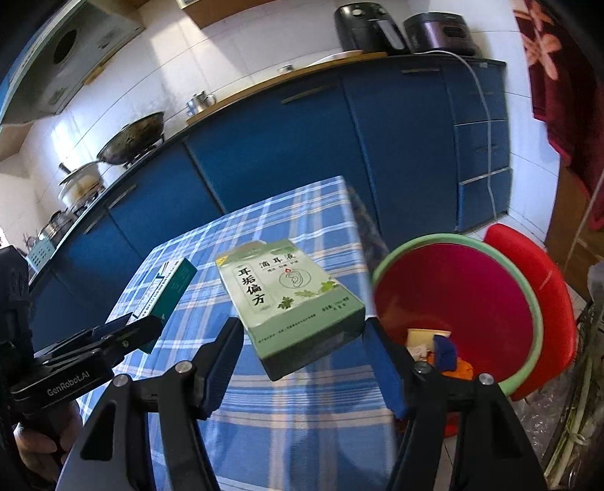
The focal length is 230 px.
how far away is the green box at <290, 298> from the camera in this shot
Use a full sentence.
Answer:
The z-distance from the camera to the green box at <290, 298> is 4.5 inches.
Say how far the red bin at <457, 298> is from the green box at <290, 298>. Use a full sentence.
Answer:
The real-world distance between the red bin at <457, 298> and the green box at <290, 298> is approximately 14.1 inches.
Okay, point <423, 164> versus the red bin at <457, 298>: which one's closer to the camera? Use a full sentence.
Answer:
Of point <423, 164> and the red bin at <457, 298>, nearest the camera position is the red bin at <457, 298>.
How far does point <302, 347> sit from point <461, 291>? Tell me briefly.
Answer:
The straight-line distance between point <461, 291> and point <302, 347> is 13.8 inches.
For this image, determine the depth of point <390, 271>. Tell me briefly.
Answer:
Looking through the camera, point <390, 271> is about 11.9 inches away.
